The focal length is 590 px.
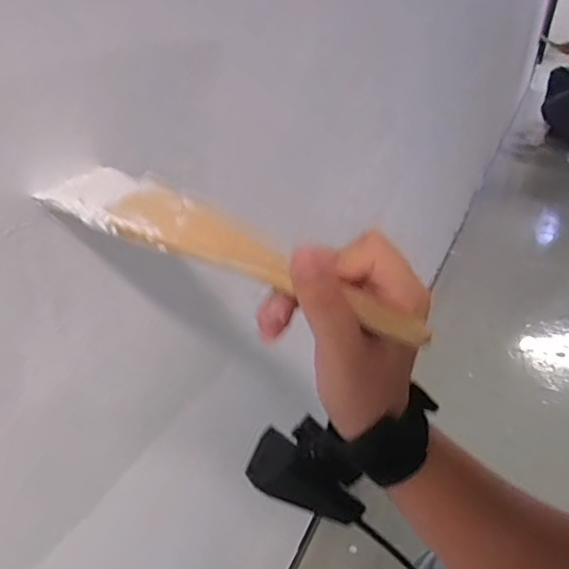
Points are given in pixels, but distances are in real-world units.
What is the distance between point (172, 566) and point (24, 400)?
67.9 centimetres

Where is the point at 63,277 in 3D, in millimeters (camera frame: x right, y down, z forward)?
(-124, -4, 327)

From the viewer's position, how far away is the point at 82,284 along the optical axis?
342mm

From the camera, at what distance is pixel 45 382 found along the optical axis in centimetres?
33.9

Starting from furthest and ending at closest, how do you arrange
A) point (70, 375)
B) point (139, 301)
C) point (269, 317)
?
point (139, 301)
point (70, 375)
point (269, 317)

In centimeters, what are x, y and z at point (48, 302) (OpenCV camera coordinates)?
(-13.1, 1.0, 32.4)

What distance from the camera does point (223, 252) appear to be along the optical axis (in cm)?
27.9

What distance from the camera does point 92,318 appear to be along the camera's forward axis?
14.12 inches

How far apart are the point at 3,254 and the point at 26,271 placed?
0.65 inches

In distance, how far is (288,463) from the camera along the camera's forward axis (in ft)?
1.002

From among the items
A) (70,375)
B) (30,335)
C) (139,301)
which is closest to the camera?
(30,335)

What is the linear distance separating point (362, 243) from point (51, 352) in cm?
19.3

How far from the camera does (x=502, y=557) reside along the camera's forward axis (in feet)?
1.026

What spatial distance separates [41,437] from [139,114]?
225.7 cm

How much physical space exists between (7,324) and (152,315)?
12.2 centimetres

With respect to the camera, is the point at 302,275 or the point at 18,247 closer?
the point at 302,275

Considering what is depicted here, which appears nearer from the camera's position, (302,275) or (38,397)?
(302,275)

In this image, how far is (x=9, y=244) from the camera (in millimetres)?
292

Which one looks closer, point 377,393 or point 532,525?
point 377,393

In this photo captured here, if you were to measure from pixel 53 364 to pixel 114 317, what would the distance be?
5.0 centimetres

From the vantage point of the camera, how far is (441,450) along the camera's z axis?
308mm

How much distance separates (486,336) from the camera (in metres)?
2.014

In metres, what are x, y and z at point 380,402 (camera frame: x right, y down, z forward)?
(0.046, 0.057, 0.281)
